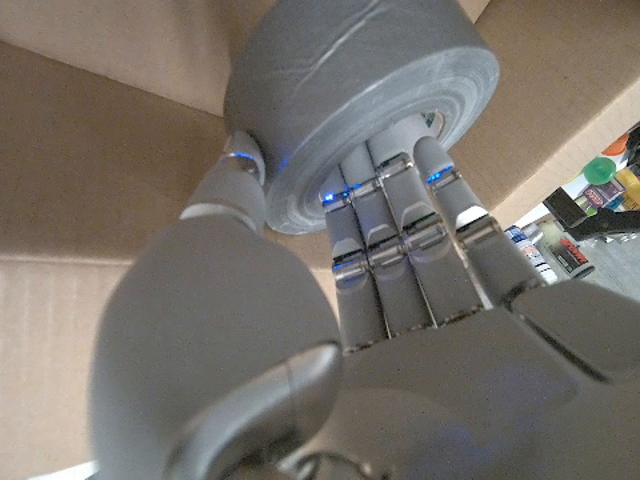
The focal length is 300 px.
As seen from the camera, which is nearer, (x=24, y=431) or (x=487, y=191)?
(x=24, y=431)

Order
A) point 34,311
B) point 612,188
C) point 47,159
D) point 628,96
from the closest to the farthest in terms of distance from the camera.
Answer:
point 34,311, point 47,159, point 628,96, point 612,188

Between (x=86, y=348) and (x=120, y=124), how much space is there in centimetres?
11.4

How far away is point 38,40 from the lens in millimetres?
178

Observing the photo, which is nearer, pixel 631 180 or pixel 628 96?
pixel 628 96

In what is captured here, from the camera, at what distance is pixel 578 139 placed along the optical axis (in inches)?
7.35

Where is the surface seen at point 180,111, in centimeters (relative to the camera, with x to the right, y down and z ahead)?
(-9.5, -8.1, 21.6)

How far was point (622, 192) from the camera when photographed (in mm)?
858

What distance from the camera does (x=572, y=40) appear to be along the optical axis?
186 mm

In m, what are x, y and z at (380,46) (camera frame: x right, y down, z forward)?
(0.020, -0.056, 0.095)

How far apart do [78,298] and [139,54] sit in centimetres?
14.0

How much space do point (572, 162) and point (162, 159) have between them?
0.288 m

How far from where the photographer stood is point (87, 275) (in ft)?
0.434

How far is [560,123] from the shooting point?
0.187 meters

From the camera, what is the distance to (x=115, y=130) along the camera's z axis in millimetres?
178

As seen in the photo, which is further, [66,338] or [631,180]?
[631,180]

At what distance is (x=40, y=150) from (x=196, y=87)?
0.326 feet

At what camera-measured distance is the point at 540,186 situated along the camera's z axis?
0.221 m

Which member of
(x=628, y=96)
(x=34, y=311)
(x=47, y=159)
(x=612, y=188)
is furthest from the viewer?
(x=612, y=188)

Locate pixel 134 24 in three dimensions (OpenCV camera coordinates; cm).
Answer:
(-10.4, -11.2, 18.3)

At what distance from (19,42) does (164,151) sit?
0.276 ft

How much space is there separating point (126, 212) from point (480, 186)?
0.231 metres

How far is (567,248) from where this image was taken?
877 mm
